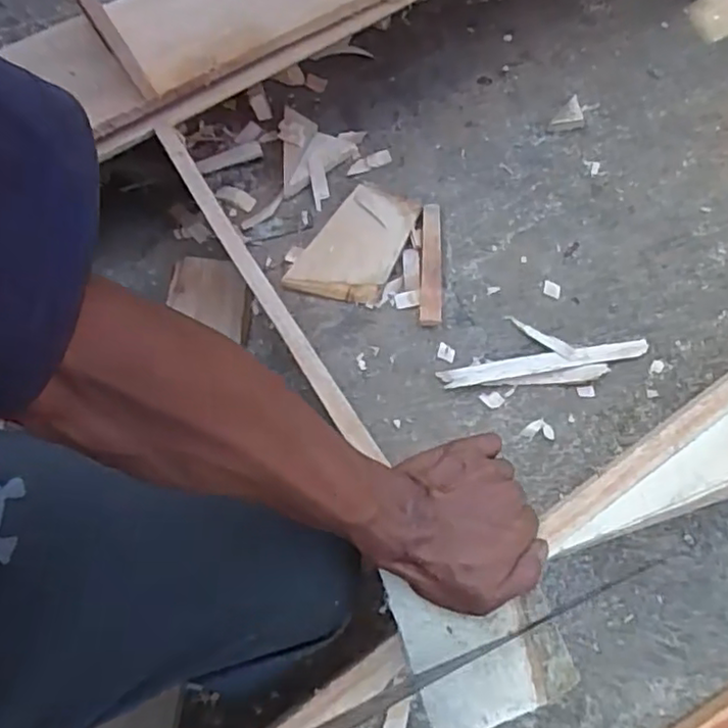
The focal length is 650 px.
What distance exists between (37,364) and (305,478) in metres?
0.17

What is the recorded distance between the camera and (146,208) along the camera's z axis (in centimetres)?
77.3

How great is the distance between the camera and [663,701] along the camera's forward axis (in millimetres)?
595

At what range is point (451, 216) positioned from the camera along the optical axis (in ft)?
2.44

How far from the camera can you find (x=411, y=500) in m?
0.45

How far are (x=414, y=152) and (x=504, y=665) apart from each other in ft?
1.84

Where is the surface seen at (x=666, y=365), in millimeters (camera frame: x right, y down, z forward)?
(321, 0, 668)

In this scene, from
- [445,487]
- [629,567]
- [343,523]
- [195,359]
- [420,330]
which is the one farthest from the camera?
[420,330]

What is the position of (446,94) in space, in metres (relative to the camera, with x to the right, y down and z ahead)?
(0.106, -0.348, 0.792)

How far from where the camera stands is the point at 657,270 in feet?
2.29

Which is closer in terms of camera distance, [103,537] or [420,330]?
[103,537]

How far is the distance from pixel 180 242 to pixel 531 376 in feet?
1.41

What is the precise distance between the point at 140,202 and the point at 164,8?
22.6cm

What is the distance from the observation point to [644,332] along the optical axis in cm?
67.9

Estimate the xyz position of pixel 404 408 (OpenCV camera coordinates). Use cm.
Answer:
(4.5, 4.3, 69.1)

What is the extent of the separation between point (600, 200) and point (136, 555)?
1.968 feet

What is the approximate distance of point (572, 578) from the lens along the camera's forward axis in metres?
0.64

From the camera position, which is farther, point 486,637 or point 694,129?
point 694,129

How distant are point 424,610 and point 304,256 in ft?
1.36

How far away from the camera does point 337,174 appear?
0.77 meters

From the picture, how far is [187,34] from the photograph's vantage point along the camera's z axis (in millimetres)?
620

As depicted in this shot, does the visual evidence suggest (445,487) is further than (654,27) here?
No

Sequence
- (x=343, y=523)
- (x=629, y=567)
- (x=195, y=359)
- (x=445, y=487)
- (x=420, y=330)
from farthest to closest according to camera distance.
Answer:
(x=420, y=330) > (x=629, y=567) > (x=445, y=487) > (x=343, y=523) > (x=195, y=359)
